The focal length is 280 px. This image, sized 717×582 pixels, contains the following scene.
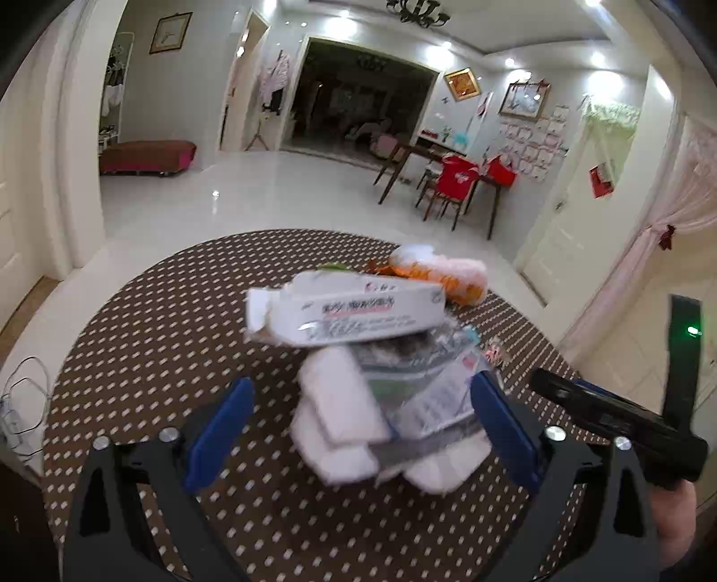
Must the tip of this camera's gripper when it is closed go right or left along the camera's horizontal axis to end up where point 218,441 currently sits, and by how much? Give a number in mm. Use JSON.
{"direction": "left", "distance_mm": 47}

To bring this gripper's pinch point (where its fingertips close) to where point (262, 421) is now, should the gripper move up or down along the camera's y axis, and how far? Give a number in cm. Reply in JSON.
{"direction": "down", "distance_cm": 4.7}

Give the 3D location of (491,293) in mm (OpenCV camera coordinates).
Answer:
(201, -10, 391)

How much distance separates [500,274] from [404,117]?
364.3cm

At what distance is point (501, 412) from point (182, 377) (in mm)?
199

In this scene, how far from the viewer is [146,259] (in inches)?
48.03

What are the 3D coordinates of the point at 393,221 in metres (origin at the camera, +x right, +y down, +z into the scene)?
(0.316, -0.753, 2.590)

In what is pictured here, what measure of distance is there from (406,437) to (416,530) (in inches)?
3.09

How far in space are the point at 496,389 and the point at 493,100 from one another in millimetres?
4757

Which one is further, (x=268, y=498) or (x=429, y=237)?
(x=429, y=237)

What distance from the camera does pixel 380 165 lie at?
4355mm

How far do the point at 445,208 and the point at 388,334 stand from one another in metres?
3.467

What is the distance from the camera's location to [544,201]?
226.4cm

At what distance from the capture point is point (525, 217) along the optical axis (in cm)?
254.9

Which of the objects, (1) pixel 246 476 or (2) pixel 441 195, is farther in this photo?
(2) pixel 441 195

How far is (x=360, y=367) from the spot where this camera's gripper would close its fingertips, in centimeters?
1.3

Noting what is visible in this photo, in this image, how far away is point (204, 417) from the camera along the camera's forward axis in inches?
2.96

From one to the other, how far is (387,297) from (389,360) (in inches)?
1.45

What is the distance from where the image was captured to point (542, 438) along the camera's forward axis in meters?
0.064

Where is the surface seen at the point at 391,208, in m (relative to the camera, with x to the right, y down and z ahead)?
(0.341, -0.987, 2.880)

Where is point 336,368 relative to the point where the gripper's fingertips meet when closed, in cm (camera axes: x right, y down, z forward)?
(-1.2, 0.1, 0.8)

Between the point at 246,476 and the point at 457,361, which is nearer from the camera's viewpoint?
the point at 246,476

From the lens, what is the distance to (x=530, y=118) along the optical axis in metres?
2.354

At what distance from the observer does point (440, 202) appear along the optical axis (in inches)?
135.75

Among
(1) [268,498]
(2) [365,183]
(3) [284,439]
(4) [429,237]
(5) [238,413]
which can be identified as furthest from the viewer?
(2) [365,183]

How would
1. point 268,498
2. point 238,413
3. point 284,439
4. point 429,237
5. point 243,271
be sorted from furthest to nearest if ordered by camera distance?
point 429,237, point 243,271, point 284,439, point 268,498, point 238,413

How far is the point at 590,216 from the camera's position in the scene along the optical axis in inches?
69.61
